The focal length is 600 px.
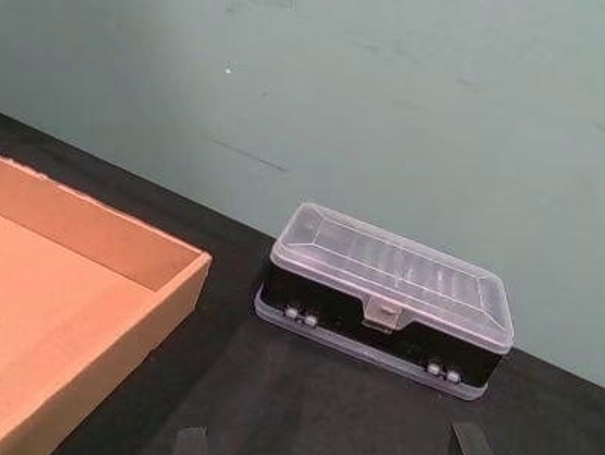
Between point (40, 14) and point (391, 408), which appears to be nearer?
point (391, 408)

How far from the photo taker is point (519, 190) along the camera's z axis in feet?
2.19

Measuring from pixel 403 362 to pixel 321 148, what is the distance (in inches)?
15.61

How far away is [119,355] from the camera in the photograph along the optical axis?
0.27m

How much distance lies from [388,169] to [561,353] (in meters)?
0.30

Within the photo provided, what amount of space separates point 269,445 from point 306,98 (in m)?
0.49

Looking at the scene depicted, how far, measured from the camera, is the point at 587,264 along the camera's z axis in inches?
26.46

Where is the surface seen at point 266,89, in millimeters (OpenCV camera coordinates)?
(-43, -165, 721)

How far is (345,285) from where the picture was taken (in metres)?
0.36

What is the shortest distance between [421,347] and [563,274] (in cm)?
38.8

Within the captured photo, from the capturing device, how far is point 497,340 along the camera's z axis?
360mm

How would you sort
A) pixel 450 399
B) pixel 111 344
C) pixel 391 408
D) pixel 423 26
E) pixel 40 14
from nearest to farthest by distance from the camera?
pixel 111 344, pixel 391 408, pixel 450 399, pixel 423 26, pixel 40 14

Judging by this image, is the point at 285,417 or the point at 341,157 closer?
the point at 285,417

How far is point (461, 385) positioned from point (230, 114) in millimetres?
481

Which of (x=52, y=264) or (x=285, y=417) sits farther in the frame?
(x=52, y=264)

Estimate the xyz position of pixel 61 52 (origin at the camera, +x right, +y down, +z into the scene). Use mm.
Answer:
(-322, -233, 793)

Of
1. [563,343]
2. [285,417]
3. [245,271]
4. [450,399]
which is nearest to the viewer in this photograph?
[285,417]

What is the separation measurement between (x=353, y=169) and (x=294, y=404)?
0.44m

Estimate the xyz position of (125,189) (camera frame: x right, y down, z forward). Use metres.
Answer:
(-0.139, -0.030, 0.466)

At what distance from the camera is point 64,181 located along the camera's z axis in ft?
1.46

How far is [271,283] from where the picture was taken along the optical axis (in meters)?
0.37

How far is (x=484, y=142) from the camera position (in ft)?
2.18

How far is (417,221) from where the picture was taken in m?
0.72
